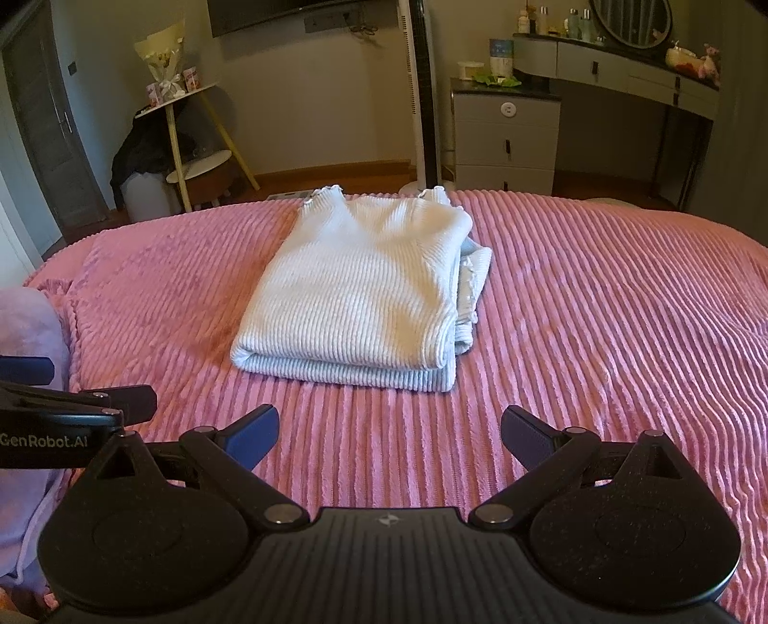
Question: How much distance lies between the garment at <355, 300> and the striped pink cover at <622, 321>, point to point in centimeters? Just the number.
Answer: 25.2

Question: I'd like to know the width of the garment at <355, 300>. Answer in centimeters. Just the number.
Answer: 19.4

